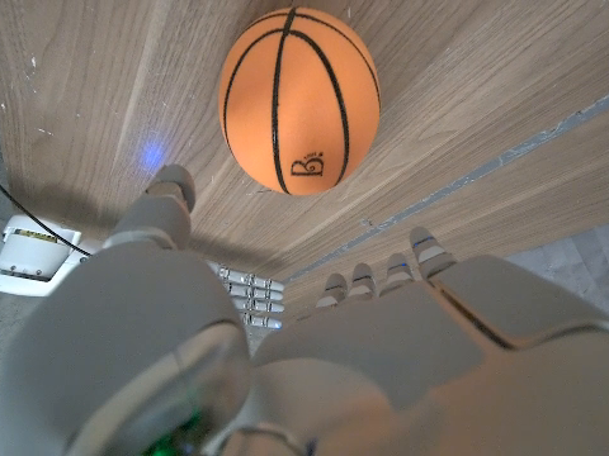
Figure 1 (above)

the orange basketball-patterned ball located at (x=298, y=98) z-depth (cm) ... 16
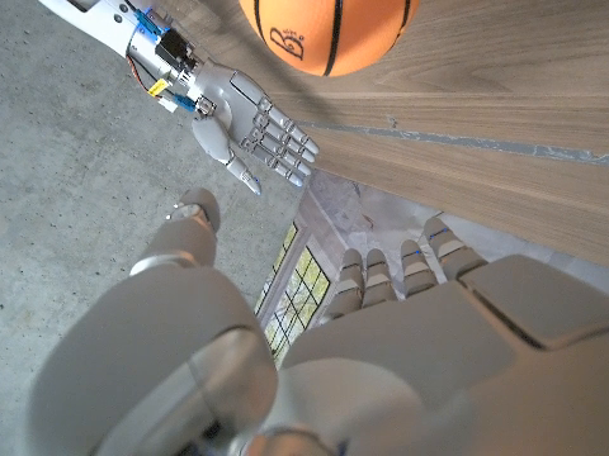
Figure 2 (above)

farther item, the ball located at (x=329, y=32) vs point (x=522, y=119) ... point (x=522, y=119)
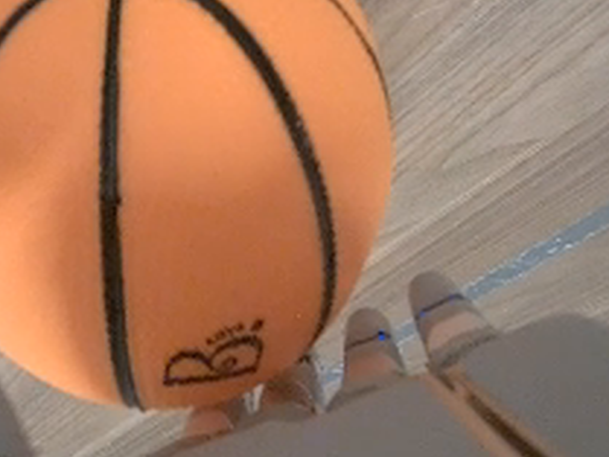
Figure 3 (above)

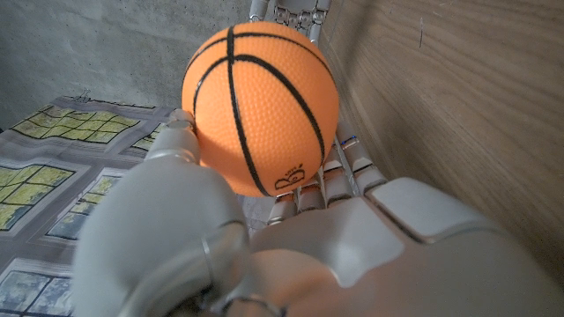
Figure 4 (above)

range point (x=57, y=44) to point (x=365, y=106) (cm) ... 119
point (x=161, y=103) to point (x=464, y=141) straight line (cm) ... 108
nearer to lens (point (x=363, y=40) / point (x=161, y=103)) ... point (x=363, y=40)
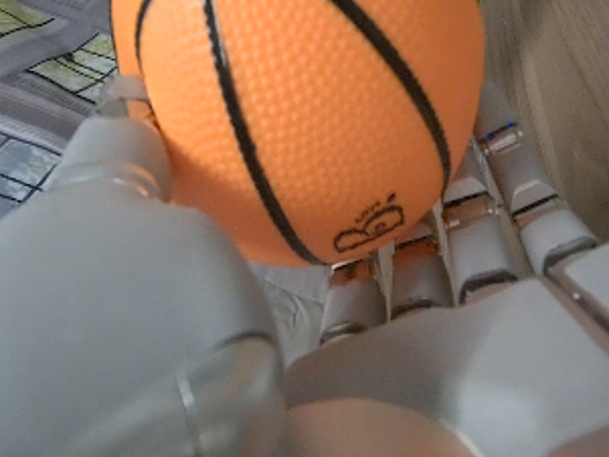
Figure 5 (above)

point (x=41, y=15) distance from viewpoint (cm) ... 76
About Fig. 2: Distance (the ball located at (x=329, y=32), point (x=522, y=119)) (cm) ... 22
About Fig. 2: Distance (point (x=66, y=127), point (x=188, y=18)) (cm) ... 41
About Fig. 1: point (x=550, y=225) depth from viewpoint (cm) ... 44
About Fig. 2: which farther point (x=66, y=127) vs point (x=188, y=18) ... point (x=66, y=127)
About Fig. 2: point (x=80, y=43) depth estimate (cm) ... 70
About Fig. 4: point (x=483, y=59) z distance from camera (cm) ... 16
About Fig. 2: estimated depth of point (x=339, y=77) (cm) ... 39
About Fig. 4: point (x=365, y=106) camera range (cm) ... 33
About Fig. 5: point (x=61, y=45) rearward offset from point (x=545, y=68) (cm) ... 38
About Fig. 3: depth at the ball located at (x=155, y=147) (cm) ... 10
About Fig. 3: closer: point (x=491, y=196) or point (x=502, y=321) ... point (x=491, y=196)
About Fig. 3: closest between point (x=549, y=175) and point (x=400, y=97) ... point (x=400, y=97)
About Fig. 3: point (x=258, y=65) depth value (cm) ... 11
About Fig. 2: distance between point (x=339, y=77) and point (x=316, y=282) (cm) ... 52
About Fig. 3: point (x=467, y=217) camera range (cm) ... 33
